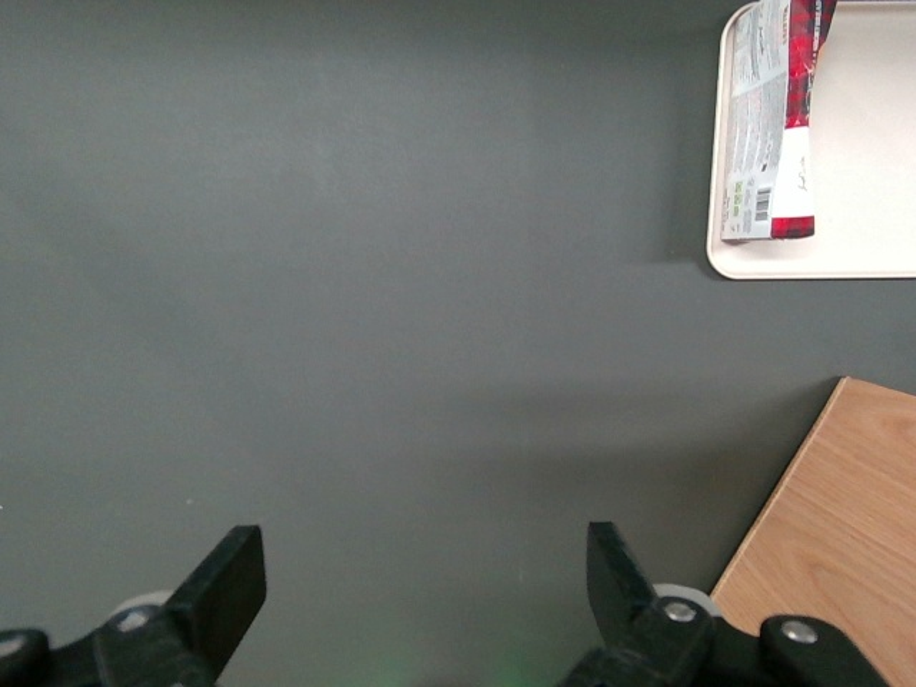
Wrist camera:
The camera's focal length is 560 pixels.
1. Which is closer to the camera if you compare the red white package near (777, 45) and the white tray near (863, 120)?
red white package
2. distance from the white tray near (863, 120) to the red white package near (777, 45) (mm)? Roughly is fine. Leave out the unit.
162
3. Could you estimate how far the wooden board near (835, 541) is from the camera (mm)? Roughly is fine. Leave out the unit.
523
